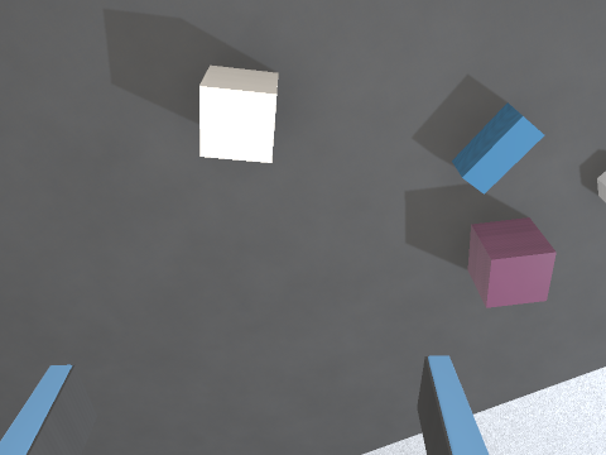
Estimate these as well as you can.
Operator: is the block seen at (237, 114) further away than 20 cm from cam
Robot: Yes.
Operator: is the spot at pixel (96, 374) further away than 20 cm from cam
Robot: Yes.
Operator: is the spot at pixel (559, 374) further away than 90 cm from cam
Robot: No.
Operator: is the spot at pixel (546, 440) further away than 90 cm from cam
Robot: Yes.
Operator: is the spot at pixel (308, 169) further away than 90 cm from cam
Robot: No.
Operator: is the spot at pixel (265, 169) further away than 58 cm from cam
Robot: No.
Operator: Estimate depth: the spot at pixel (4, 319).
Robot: Approximately 46.5 cm.
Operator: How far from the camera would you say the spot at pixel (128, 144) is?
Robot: Approximately 37.2 cm.
